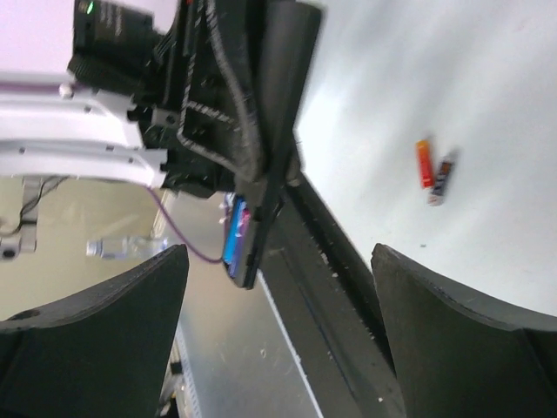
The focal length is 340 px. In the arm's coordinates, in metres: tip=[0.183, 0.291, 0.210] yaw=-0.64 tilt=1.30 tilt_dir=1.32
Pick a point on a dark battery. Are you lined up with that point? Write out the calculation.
Dark battery: at (438, 192)
Going straight down, the gripper lands at: (485, 262)
Error right in the picture ≈ -0.026 m
Error up in the picture ≈ 0.060 m
Picture right, in the arm's axes = (cos(yaw), sin(yaw)) = (cos(-0.64), sin(-0.64)) = (0.802, -0.597)
Picture up, in the arm's axes = (-sin(yaw), cos(yaw)) = (0.597, 0.802)
Move = error right × picture right + error up × picture up = -0.026 × (0.802, -0.597) + 0.060 × (0.597, 0.802) = (0.015, 0.064) m
Goal = tip + move = (0.183, 0.291) + (0.015, 0.064) = (0.198, 0.355) m
Distance to move = √(0.015² + 0.064²) = 0.066 m
Lined up (within 0.02 m)? 0.066 ≥ 0.02, so no
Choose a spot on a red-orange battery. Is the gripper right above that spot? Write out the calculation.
Red-orange battery: at (422, 145)
Going straight down, the gripper lands at: (485, 262)
Error right in the picture ≈ -0.034 m
Error up in the picture ≈ 0.104 m
Picture right, in the arm's axes = (cos(yaw), sin(yaw)) = (cos(-0.64), sin(-0.64)) = (0.802, -0.597)
Picture up, in the arm's axes = (-sin(yaw), cos(yaw)) = (0.597, 0.802)
Move = error right × picture right + error up × picture up = -0.034 × (0.802, -0.597) + 0.104 × (0.597, 0.802) = (0.035, 0.104) m
Goal = tip + move = (0.183, 0.291) + (0.035, 0.104) = (0.218, 0.395) m
Distance to move = √(0.035² + 0.104²) = 0.110 m
Lined up (within 0.02 m)? 0.110 ≥ 0.02, so no
